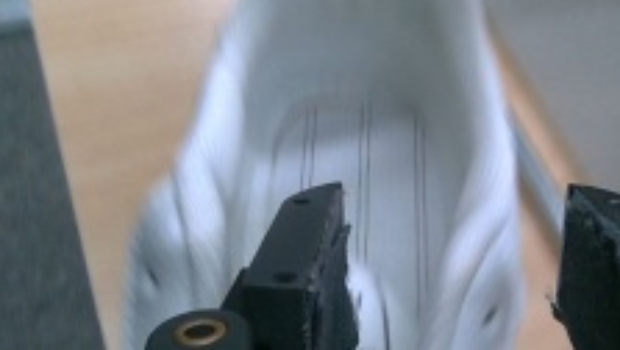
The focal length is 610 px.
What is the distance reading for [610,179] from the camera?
0.226m

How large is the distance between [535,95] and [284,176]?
0.113 meters

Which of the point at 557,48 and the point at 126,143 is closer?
the point at 126,143

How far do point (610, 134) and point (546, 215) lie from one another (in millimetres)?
54

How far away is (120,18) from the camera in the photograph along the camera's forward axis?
0.832ft

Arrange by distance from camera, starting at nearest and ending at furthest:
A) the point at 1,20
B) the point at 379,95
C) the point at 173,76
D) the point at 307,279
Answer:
the point at 307,279 → the point at 379,95 → the point at 173,76 → the point at 1,20

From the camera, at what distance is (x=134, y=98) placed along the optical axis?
0.768 ft

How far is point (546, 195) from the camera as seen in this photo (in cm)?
21.8

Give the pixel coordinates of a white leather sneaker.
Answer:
[362, 170]

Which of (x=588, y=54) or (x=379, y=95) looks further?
(x=588, y=54)

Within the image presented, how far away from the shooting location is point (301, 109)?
21.8cm

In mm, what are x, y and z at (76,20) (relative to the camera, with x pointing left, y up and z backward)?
(88, 58, -251)

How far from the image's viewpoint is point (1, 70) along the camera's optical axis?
1.022 m

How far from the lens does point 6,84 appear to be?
1.011 m

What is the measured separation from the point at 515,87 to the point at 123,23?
6.25 inches

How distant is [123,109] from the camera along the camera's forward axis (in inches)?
9.10

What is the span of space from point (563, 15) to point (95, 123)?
204 millimetres

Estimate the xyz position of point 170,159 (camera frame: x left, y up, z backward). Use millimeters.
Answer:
(47, 5, -221)
